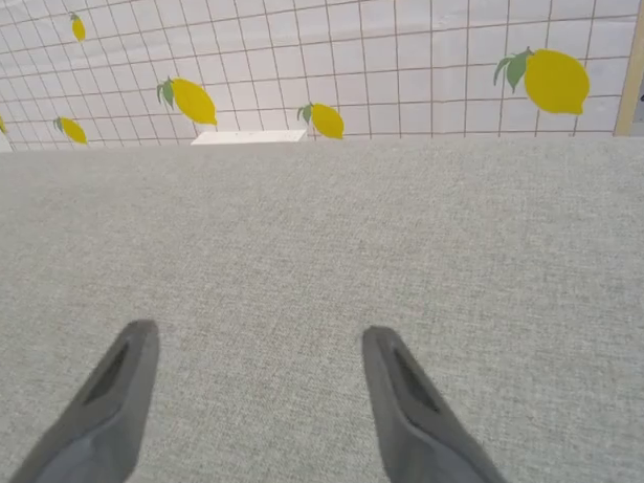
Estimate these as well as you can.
1. I need to know which is nearer the camera, the surface at (230,267) or the tiled lemon-print panel seen at (302,30).
The surface at (230,267).
2. I need to know which is nearer the camera, the surface at (613,272) or the surface at (176,121).
The surface at (613,272).
3. I need to know which is nearer the camera, the surface at (43,12) or the surface at (556,411).
The surface at (556,411).
4. I need to know which is nearer the camera, the surface at (616,361) or the surface at (343,189).
The surface at (616,361).
5. From the tiled lemon-print panel seen at (302,30), how far is the surface at (176,121)? No need to be exact. Write numbers in words.
Three hundred thirteen millimetres.
6. distance the surface at (43,12) and the surface at (343,189)
No need to be exact. Write numbers in words.
Nine hundred twenty-one millimetres.
7. What is the Euclidean distance between the surface at (230,267) and the surface at (613,272)? No need to be exact. Write numbers in words.
One hundred fifty-nine millimetres.
